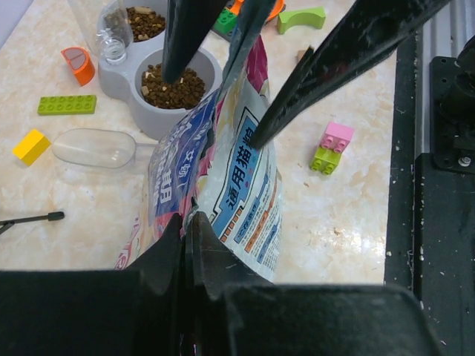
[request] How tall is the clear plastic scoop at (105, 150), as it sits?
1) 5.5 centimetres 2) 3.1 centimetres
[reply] 1
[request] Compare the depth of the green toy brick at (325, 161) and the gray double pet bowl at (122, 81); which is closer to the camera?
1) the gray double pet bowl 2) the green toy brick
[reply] 2
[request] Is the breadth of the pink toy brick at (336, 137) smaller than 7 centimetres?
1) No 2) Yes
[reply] 2
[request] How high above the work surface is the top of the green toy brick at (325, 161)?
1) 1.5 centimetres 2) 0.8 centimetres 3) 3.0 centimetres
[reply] 3
